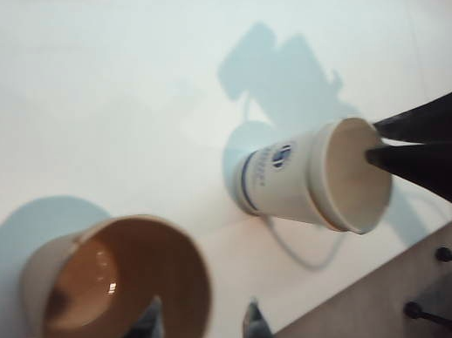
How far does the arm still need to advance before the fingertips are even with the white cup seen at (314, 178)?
5.6 in in the pointing direction.
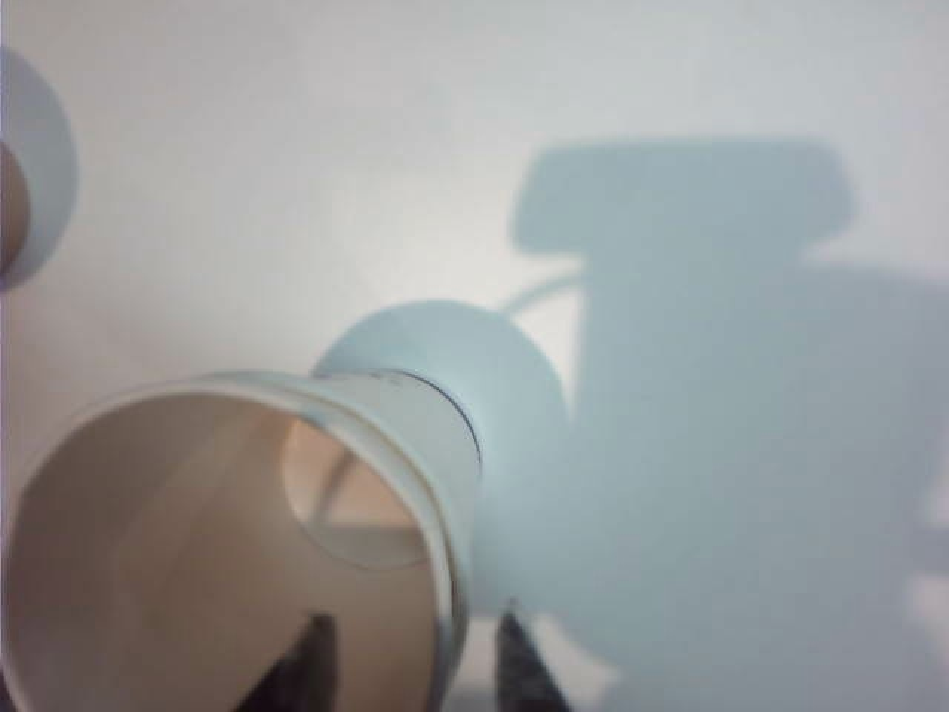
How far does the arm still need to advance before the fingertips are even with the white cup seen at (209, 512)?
1.8 in in the pointing direction.
